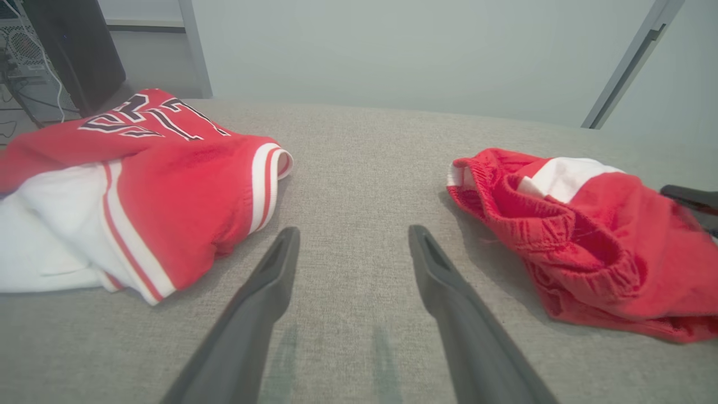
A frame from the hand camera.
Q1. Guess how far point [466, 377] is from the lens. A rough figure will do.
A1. 60mm

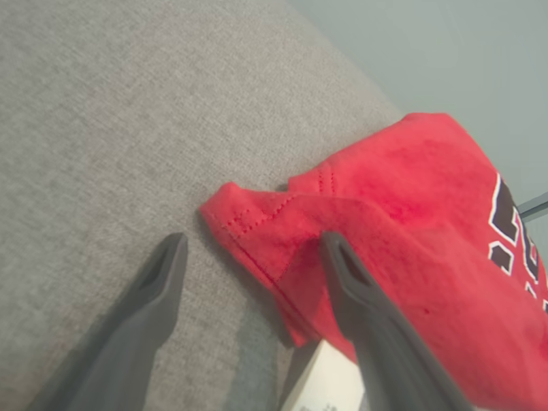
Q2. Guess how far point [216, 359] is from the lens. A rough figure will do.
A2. 94mm

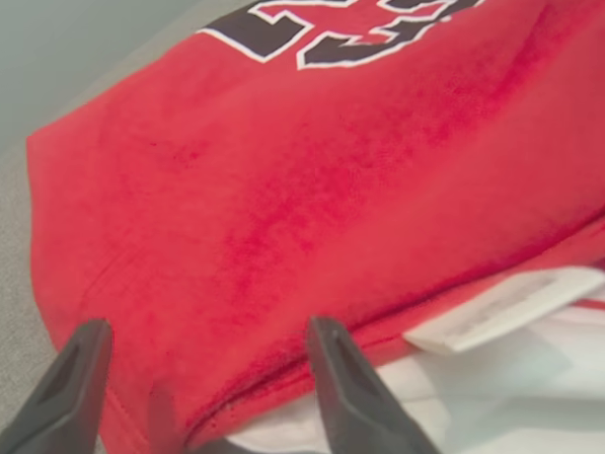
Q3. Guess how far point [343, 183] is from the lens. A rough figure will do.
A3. 142mm

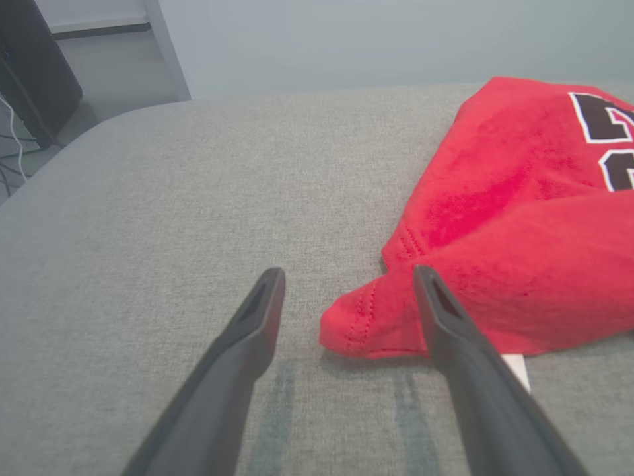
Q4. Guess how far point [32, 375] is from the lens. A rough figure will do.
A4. 158mm

